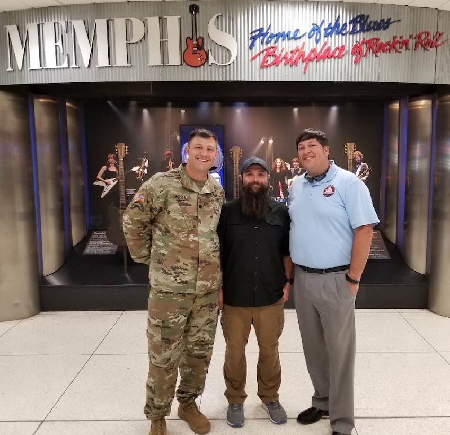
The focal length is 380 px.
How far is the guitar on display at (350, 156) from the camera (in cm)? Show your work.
Opposite edges: (350, 142), (350, 171)
True size ≈ 35.4 cm
Size in the image = 171 − 142 = 29 px
Distance from the camera = focal length × true size / size in the image = 380 × 35.4 / 29 = 463.9 cm
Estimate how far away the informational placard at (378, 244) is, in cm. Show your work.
Opposite edges: (378, 230), (378, 259)
True size ≈ 36.2 cm
Size in the image = 259 − 230 = 29 px
Distance from the camera = focal length × true size / size in the image = 380 × 36.2 / 29 = 474.3 cm
